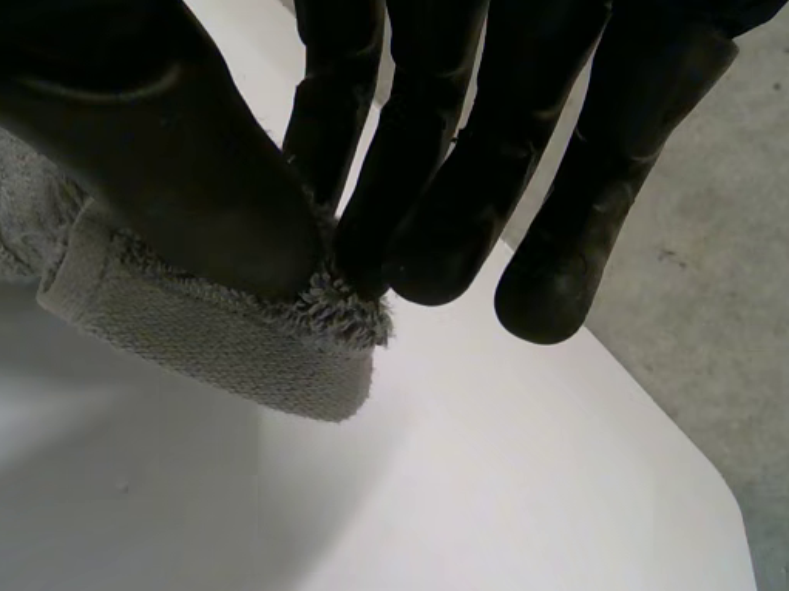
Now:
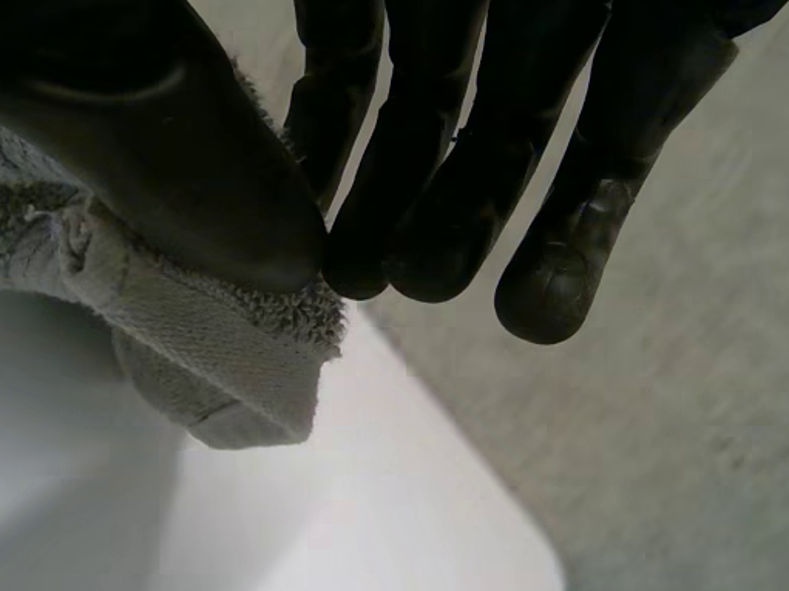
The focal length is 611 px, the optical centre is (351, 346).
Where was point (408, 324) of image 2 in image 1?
hidden
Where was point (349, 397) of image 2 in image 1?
hidden
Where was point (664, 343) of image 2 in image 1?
out of view
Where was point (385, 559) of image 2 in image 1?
[582, 475]
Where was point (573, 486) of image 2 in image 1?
[744, 407]
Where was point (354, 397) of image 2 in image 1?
hidden
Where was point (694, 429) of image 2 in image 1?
out of view
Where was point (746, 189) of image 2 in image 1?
out of view
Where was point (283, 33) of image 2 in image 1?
out of view
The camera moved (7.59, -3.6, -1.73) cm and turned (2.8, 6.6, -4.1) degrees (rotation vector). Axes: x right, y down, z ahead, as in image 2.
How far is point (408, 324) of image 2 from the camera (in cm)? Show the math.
Same point in image 1: hidden, so can't triangulate
Depth ≈ 69.1 cm
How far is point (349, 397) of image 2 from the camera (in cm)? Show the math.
Same point in image 1: hidden, so can't triangulate
Depth ≈ 54.4 cm
